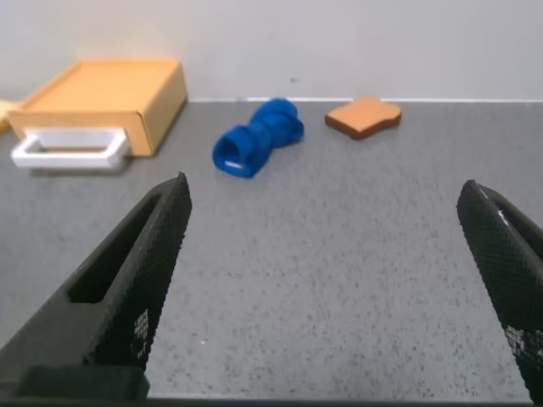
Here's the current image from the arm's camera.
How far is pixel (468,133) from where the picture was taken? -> From the look of it, pixel (468,133) is 59.2 centimeters from the camera.
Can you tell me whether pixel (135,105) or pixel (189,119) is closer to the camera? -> Between pixel (135,105) and pixel (189,119), the one closer to the camera is pixel (135,105).
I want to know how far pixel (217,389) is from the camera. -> Looking through the camera, pixel (217,389) is about 30.2 centimeters away.
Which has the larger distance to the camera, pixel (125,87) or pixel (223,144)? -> Of pixel (125,87) and pixel (223,144), the camera is farther from pixel (125,87).
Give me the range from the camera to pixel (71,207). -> Relative to the camera, pixel (71,207) sits at a depth of 49.8 centimeters.
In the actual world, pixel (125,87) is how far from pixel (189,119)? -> The estimated distance from pixel (189,119) to pixel (125,87) is 11.6 centimeters.
